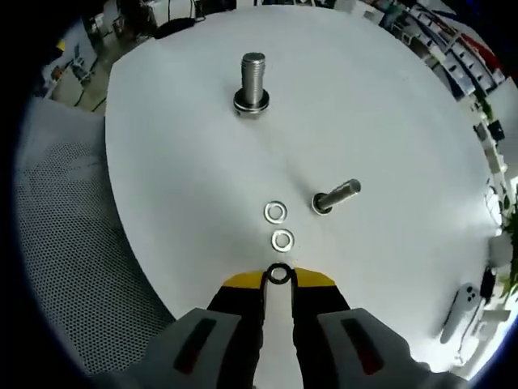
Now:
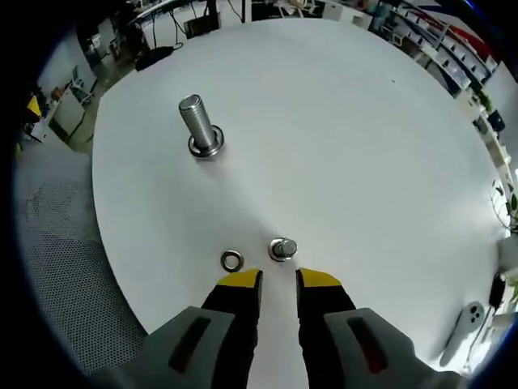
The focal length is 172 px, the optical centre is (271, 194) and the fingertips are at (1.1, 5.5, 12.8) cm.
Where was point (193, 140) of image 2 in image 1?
[240, 95]
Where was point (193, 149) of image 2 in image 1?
[238, 105]
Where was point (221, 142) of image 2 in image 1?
[267, 103]
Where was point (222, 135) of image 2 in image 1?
[268, 97]
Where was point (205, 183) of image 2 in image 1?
[247, 140]
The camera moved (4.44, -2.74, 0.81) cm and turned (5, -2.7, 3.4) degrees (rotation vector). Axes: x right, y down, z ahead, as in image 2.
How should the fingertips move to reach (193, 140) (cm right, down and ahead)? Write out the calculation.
In image 1: (240, 95)
Lens distortion: too large to triangulate
Depth by eye ≈ 15.3 cm
Right of the camera ≈ -7.9 cm
Down from the camera ≈ -5.4 cm
Offset = (right, down, depth) - fingertips = (-7.9, -5.4, 15.3) - (1.1, 5.5, 12.8) = (-9.0, -10.9, 2.5) cm
Between the fingers? no
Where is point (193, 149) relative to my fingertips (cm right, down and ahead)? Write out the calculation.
In image 1: (238, 105)
Lens distortion: significant, but it mostly cancels in the depth
With the camera's turn undone = (238, 105) rotated by (-5, 2.7, -3.4) degrees = (243, 126)
Parallax in x = 243 - 193 = 50 px
Pixels from centre = 243 - 271 = -28 px
Depth = (focal length * move right - pixels from centre * move ahead) / parallax = (172 * 4.44 - (-28) * 0.81) / 50 = (763.68 - (-22.68)) / 50 = 786.36 / 50 = 15.7 cm
Right of the camera ≈ -7.9 cm
Down from the camera ≈ -4.6 cm
Offset = (right, down, depth) - fingertips = (-7.9, -4.6, 15.7) - (1.1, 5.5, 12.8) = (-9.0, -10.1, 2.9) cm
Between the fingers? no
